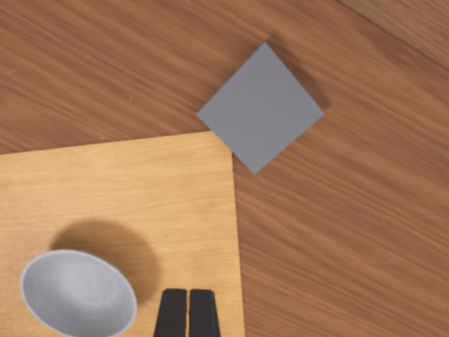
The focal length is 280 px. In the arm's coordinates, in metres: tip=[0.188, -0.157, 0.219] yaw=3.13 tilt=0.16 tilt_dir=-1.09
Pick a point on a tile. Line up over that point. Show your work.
Tile: at (259, 109)
Going straight down, the gripper lands at: (204, 172)
Gap right in the picture ≈ 0.037 m
Gap up in the picture ≈ 0.050 m
Picture right, in the arm's axes = (cos(yaw), sin(yaw)) = (cos(3.13), sin(3.13)) = (-1.000, 0.012)
Picture up, in the arm's axes = (-sin(yaw), cos(yaw)) = (-0.012, -1.000)
Move = gap right * picture right + gap up * picture up = 0.037 * (-1.000, 0.012) + 0.050 * (-0.012, -1.000) = (-0.038, -0.050) m
New position = tip + move = (0.188, -0.157) + (-0.038, -0.050) = (0.150, -0.207) m
Length of the move = sqrt((-0.038)^2 + (-0.050)^2) = 0.063 m
Lined up before moving (within 0.02 m)? 0.063 >= 0.02, so no
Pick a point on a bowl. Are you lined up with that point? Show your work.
Bowl: at (78, 294)
Going straight down, the gripper lands at: (204, 172)
Gap right in the picture ≈ -0.123 m
Gap up in the picture ≈ -0.138 m
Picture right, in the arm's axes = (cos(yaw), sin(yaw)) = (cos(3.13), sin(3.13)) = (-1.000, 0.012)
Picture up, in the arm's axes = (-sin(yaw), cos(yaw)) = (-0.012, -1.000)
Move = gap right * picture right + gap up * picture up = -0.123 * (-1.000, 0.012) + (-0.138) * (-0.012, -1.000) = (0.125, 0.137) m
New position = tip + move = (0.188, -0.157) + (0.125, 0.137) = (0.313, -0.020) m
Length of the move = sqrt(0.125^2 + 0.137^2) = 0.185 m
Lined up (within 0.02 m)? 0.185 >= 0.02, so no
